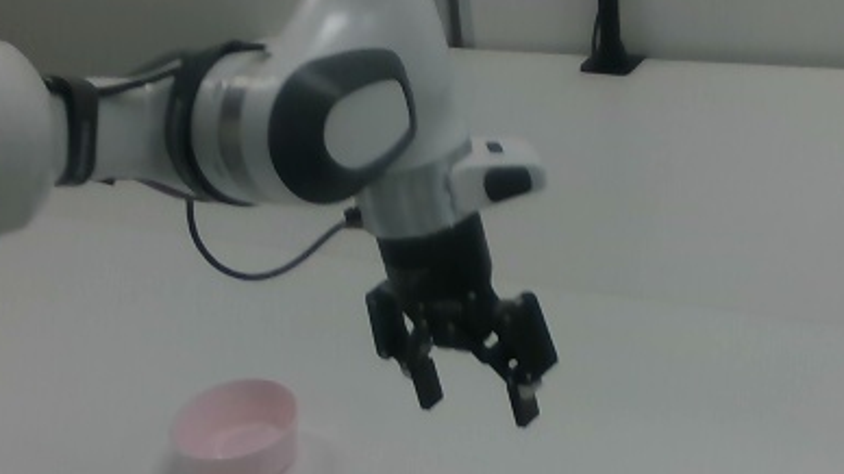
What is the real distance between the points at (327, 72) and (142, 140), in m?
0.135
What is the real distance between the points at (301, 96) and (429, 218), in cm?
14.5
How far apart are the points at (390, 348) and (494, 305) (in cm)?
11.5
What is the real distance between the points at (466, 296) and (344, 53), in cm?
20.7
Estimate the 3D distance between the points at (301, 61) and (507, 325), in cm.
23.9
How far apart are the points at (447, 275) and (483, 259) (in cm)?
3.3
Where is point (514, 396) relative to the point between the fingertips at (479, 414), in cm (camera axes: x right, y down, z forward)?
2.2, -1.5, -5.1
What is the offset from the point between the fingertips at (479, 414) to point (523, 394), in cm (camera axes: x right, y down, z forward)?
2.9, -1.7, -5.2
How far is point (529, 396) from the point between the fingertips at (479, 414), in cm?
6.2
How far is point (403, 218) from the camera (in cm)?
87.2
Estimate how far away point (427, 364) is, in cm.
100.4
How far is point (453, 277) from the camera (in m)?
0.899
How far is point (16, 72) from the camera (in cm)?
63.1
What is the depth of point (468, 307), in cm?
92.0
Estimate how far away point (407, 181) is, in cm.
85.9
